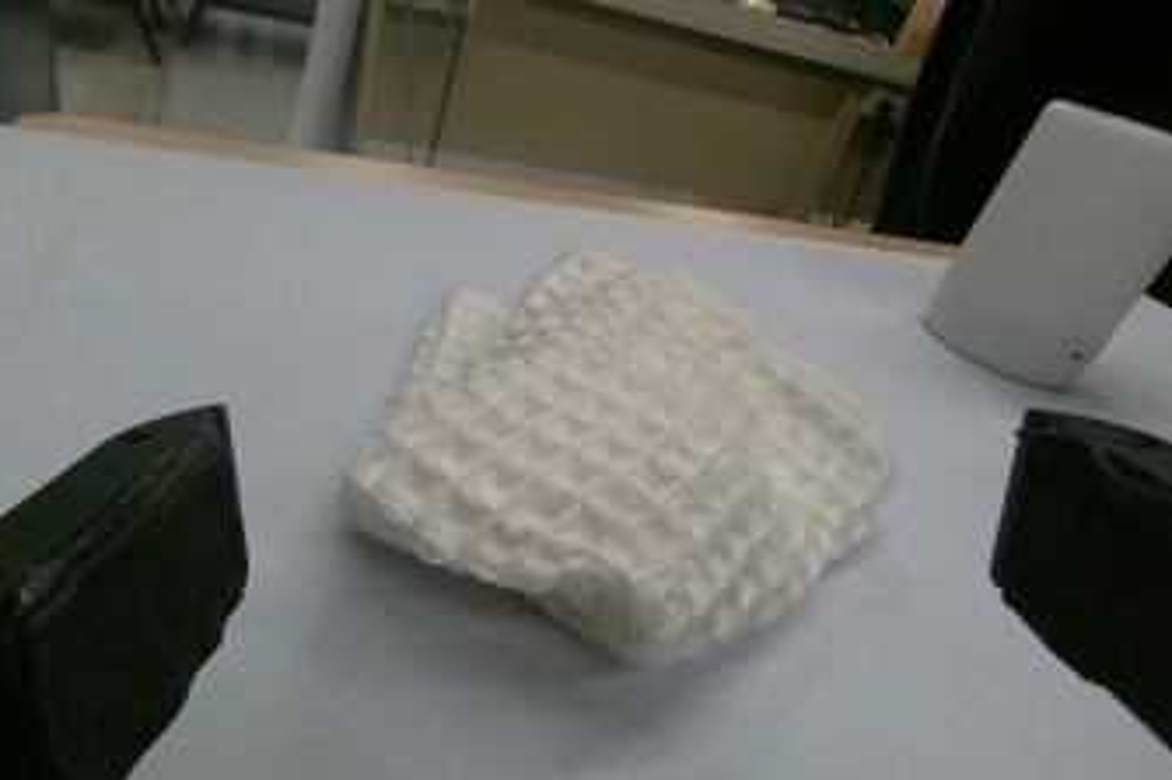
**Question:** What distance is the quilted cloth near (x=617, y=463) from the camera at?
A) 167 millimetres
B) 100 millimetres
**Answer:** A

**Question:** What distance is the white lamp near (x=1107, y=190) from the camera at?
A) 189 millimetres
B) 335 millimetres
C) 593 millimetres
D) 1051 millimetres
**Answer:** B

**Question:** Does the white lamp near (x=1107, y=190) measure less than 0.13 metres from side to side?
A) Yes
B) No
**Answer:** A

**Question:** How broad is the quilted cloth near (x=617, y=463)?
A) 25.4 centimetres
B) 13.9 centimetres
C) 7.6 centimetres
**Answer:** B

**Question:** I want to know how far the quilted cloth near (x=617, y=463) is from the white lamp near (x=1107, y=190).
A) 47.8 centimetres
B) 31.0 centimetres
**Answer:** B

